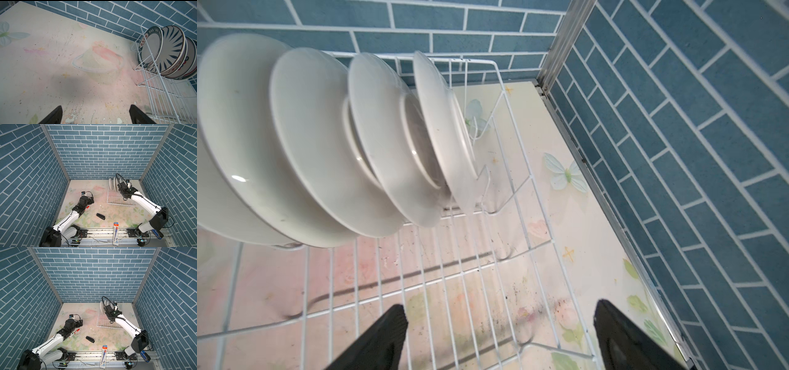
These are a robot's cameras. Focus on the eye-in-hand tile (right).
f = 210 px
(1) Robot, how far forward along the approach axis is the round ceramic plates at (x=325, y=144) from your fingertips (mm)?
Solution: about 119 mm
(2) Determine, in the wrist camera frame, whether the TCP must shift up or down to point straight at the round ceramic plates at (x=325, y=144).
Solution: up
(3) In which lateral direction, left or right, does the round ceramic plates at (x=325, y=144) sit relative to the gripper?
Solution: left
